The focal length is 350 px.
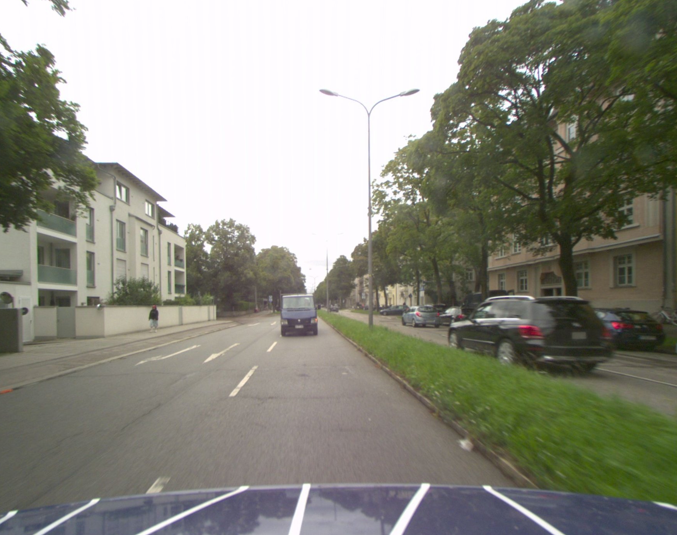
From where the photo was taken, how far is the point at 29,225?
8027 mm

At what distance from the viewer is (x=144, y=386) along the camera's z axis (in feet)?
23.6

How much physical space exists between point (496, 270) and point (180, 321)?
102 feet

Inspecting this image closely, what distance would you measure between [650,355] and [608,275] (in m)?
22.6

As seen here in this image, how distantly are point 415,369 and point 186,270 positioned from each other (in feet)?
123

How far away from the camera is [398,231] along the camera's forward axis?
3896 centimetres

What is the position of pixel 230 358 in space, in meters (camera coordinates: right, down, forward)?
(-3.62, 2.98, 11.03)

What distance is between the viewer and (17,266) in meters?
16.2

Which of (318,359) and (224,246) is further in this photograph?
(224,246)

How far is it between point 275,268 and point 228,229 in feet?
41.7

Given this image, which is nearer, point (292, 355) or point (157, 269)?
point (292, 355)

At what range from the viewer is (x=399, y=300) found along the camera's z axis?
3007 inches

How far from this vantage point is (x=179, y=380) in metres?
7.65

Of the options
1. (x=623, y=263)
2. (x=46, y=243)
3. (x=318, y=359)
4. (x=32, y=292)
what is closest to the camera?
(x=318, y=359)

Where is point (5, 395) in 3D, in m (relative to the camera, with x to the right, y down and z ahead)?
(-7.12, 2.69, 6.62)

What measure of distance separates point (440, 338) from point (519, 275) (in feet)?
71.2

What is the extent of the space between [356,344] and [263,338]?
22.7 feet

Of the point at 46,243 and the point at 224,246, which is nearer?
the point at 46,243

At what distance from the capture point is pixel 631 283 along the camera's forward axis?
23.5 m

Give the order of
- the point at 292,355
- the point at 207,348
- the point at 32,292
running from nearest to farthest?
the point at 292,355 < the point at 207,348 < the point at 32,292

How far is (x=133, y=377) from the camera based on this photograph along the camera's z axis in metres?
8.10

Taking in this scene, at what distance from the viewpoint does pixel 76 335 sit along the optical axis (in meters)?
16.3

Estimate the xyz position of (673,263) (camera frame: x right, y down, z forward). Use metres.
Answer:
(17.74, -0.06, 20.81)
